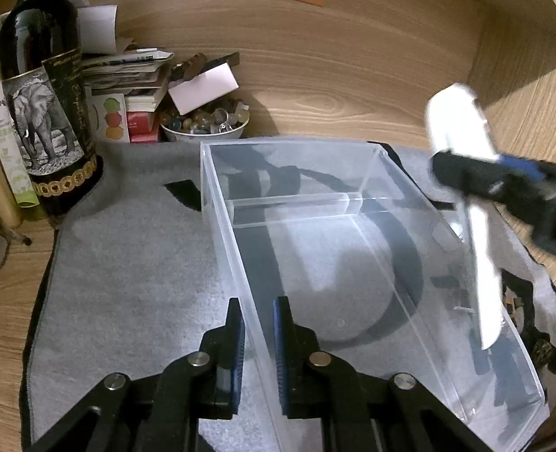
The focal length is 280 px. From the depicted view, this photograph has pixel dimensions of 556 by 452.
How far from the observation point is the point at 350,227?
0.259 metres

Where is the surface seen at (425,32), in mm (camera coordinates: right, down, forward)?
(242, -311, 311)

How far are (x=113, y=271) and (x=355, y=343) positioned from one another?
18.8 cm

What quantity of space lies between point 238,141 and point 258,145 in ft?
0.051

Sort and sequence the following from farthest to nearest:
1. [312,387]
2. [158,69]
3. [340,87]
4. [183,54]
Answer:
1. [340,87]
2. [183,54]
3. [158,69]
4. [312,387]

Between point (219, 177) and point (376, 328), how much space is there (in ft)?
0.546

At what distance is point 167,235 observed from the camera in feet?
0.698

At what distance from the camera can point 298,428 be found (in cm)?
13.0

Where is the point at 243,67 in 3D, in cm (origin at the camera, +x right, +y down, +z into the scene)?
(-4.3, -21.1, 32.0)

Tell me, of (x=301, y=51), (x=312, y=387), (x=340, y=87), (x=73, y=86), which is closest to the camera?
(x=312, y=387)

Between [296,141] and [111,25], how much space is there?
0.630ft

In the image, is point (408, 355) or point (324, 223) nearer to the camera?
point (408, 355)

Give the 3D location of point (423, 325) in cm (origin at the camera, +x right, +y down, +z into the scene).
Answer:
(12.1, 8.0, 19.3)

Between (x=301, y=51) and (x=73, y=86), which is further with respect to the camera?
(x=301, y=51)

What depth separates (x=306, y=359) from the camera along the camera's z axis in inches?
3.03

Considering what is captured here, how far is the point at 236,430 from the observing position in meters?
0.123

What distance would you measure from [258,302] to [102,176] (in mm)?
172

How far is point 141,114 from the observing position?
231 mm

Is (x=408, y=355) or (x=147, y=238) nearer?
(x=408, y=355)

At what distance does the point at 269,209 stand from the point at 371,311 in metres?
0.125

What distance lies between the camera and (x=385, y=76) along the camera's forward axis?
36.6cm

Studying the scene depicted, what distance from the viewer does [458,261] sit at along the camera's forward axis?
6.52 inches

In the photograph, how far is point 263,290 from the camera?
7.68 inches
